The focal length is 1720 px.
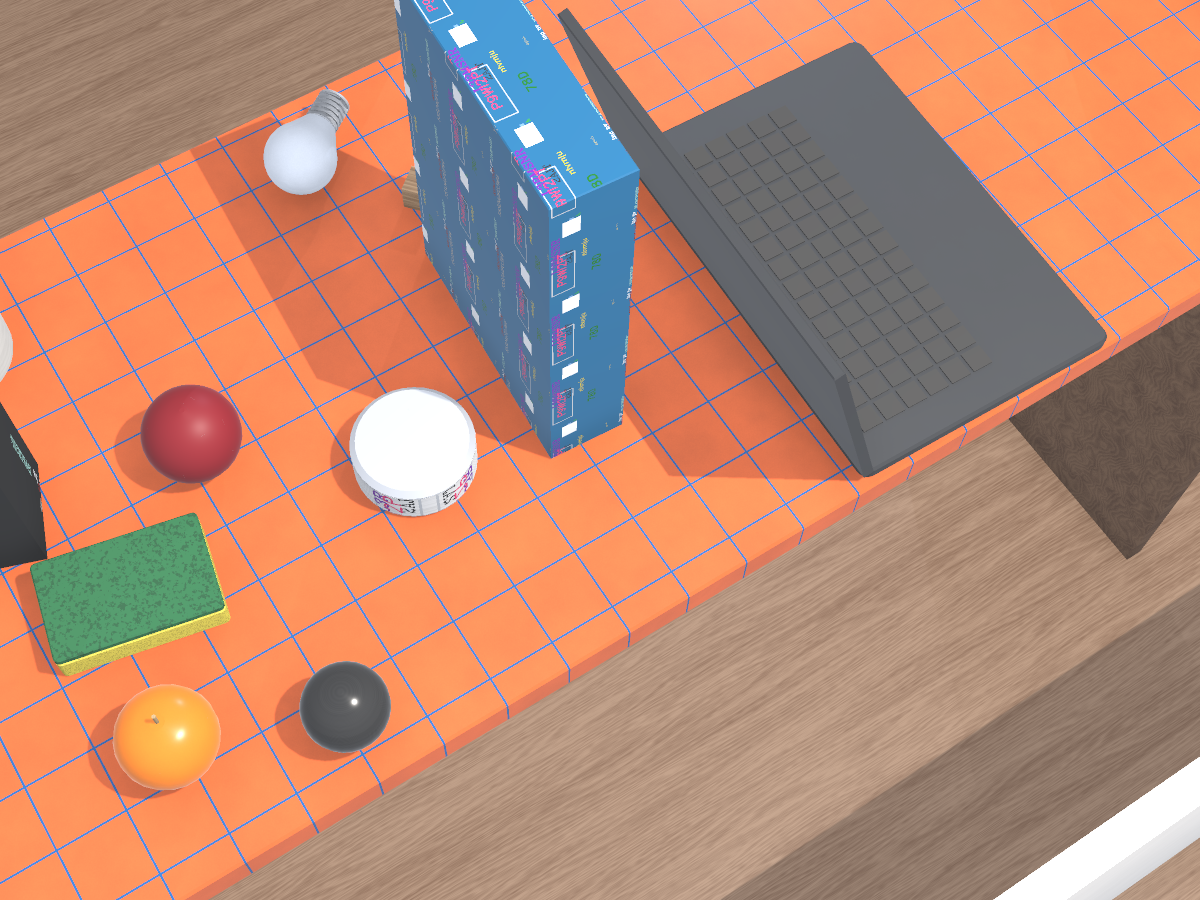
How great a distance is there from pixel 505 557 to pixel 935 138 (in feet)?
1.54

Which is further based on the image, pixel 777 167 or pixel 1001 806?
pixel 1001 806

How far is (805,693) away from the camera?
187.2 cm

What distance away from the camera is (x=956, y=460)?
2006 millimetres

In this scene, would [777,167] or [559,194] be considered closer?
[559,194]

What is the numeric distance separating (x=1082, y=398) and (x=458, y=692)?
100.0cm

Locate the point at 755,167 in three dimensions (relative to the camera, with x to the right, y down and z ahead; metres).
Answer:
(0.117, -0.212, 1.288)

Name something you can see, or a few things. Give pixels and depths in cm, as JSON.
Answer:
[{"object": "can", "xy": [413, 451], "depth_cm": 114.8}, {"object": "laptop", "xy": [855, 250], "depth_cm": 125.5}]

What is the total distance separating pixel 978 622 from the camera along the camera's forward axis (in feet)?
6.28

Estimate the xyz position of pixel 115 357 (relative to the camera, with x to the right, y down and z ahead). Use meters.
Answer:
(-0.343, -0.066, 1.216)

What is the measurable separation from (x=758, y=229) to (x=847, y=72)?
0.17 m

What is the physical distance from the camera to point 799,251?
4.113 ft

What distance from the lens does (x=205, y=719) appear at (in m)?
1.05

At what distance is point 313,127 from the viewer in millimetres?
1252

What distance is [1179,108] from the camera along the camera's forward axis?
4.388 ft

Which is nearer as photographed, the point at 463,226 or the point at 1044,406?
the point at 463,226

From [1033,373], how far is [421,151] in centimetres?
45.5

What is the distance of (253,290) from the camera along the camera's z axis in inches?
48.96
